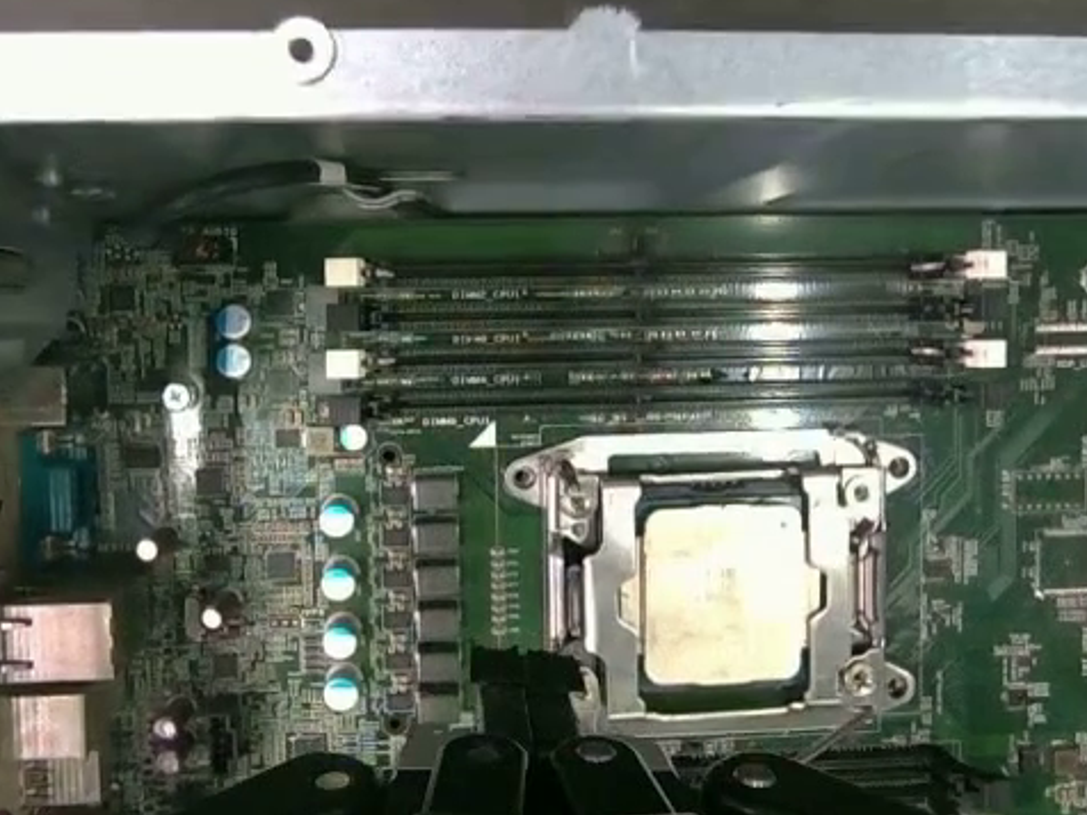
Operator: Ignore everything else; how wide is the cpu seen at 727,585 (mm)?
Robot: 45
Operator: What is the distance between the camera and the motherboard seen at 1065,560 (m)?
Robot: 0.232
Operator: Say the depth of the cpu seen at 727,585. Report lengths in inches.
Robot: 8.6
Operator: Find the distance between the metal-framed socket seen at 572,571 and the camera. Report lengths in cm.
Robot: 22.1
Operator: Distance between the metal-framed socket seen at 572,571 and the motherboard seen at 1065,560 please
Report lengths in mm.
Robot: 130
